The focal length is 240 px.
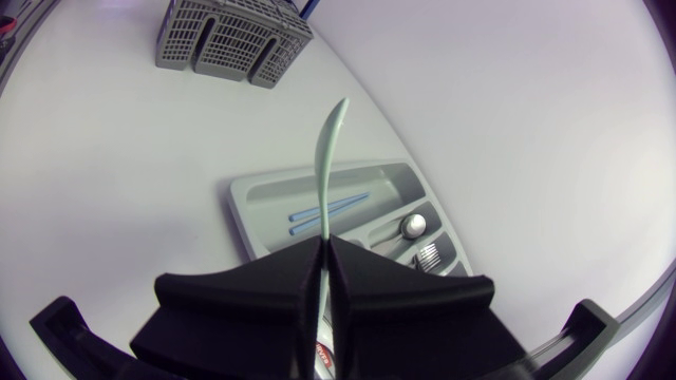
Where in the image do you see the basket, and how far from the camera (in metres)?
[233,38], 0.269 metres

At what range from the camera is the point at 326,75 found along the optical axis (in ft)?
1.95

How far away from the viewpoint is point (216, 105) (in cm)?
28.7

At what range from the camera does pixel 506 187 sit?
508 mm

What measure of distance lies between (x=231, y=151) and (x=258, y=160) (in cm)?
3.6

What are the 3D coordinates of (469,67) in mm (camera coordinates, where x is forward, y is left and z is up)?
(518, -382, 301)

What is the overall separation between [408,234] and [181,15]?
479mm

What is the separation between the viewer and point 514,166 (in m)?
0.49

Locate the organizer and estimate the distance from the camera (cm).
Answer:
(254, 206), 24.3 cm

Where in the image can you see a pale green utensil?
(325, 156)

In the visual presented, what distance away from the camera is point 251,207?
0.24 meters

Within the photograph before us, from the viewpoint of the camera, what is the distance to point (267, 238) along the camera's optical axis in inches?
9.27

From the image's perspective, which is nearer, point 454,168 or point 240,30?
point 240,30

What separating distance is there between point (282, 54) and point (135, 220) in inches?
11.88

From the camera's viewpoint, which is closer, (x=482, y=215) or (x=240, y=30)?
(x=240, y=30)

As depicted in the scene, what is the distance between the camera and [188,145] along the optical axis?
0.752 feet

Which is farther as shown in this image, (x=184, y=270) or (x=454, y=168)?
(x=454, y=168)

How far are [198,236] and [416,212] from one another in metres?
0.37

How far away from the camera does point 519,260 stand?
49.0 cm

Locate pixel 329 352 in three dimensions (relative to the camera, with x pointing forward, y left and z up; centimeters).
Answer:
(19.5, -0.1, -17.5)
